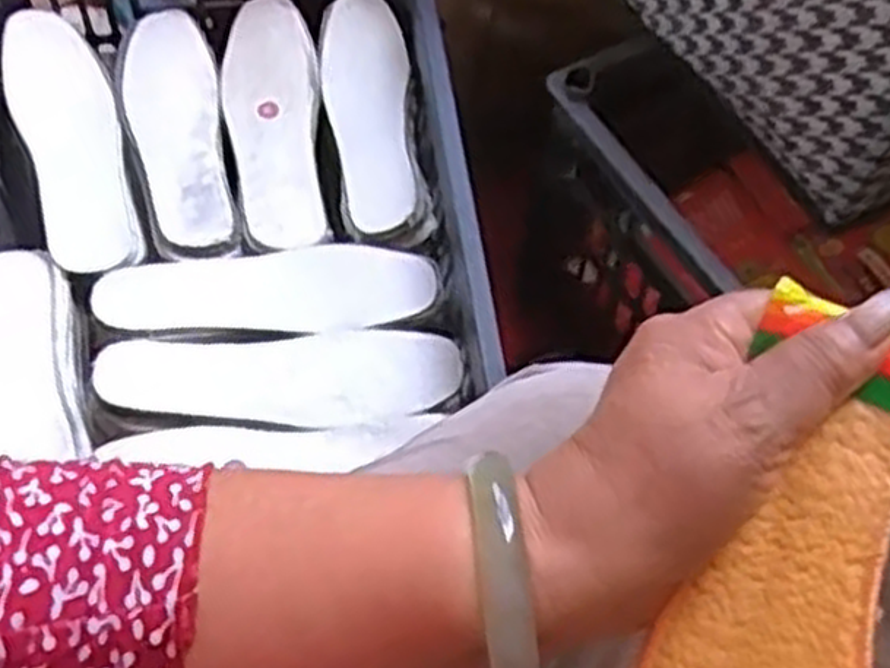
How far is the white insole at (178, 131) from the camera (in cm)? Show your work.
Edge pixels: (158, 11), (191, 254)
Actual size ≈ 17.9 cm
Size in the image = √((191 - 158)² + (254 - 11)²) = 245 px
Focal length ≈ 1090 px
Depth = focal length · actual size / size in the image = 1090 · 17.9 / 245 = 79.6 cm
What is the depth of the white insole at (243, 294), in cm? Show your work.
Edge pixels: (91, 312), (439, 277)
Actual size ≈ 23.5 cm
Size in the image = √((439 - 91)² + (312 - 277)²) = 350 px
Depth = focal length · actual size / size in the image = 1090 · 23.5 / 350 = 73.2 cm
